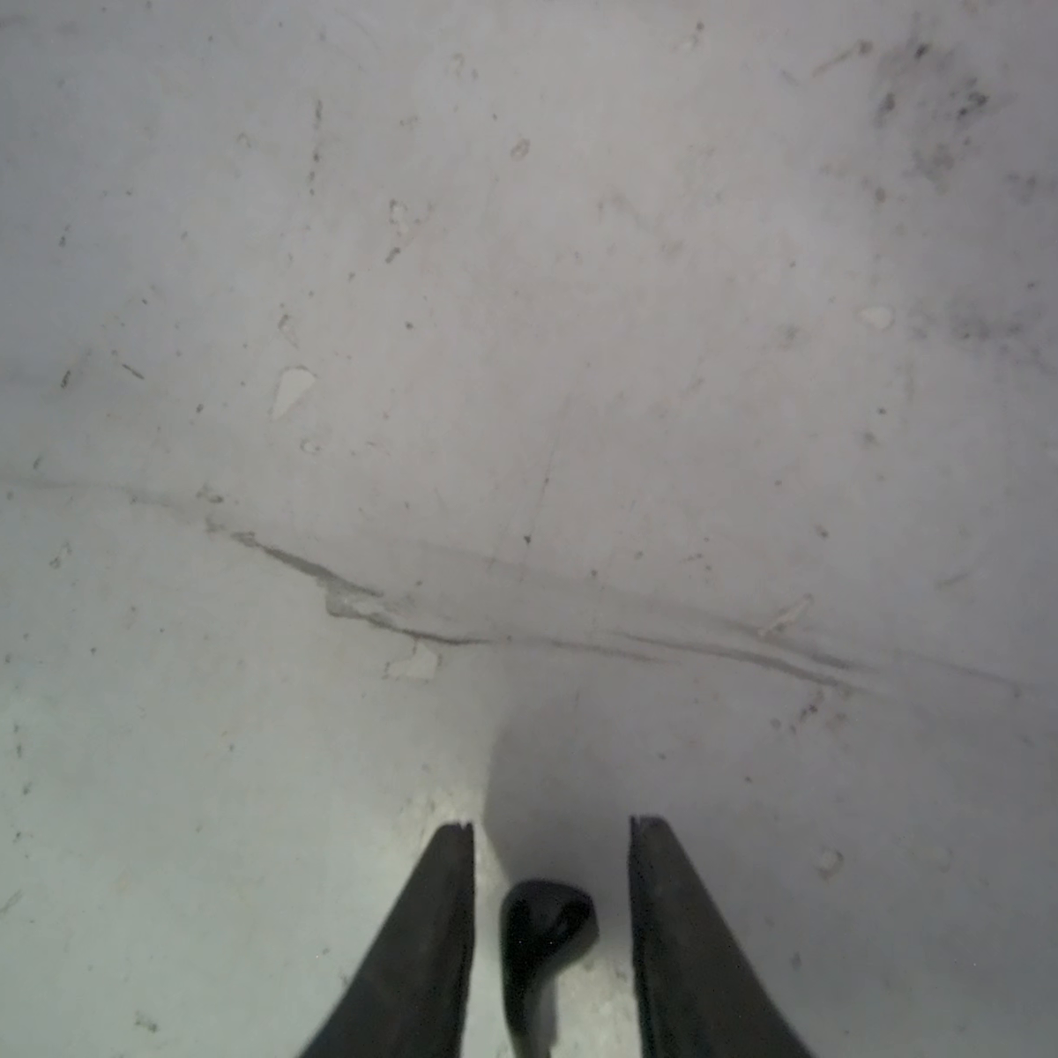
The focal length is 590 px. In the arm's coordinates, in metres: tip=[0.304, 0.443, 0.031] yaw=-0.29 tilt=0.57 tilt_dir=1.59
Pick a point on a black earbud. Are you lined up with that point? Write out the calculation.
Black earbud: at (547, 926)
Going straight down, the gripper lands at: (559, 828)
Gap right in the picture ≈ -0.002 m
Gap up in the picture ≈ -0.014 m
Picture right, in the arm's axes = (cos(yaw), sin(yaw)) = (cos(-0.29), sin(-0.29)) = (0.958, -0.286)
Picture up, in the arm's axes = (-sin(yaw), cos(yaw)) = (0.286, 0.958)
Move = gap right × picture right + gap up × picture up = -0.002 × (0.958, -0.286) + (-0.014) × (0.286, 0.958) = (-0.006, -0.013) m
Target = tip + move = (0.304, 0.443) + (-0.006, -0.013) = (0.298, 0.430) m
Distance to move = √((-0.006)² + (-0.013)²) = 0.014 m
Lined up (within 0.02 m)? 0.014 < 0.02, so yes
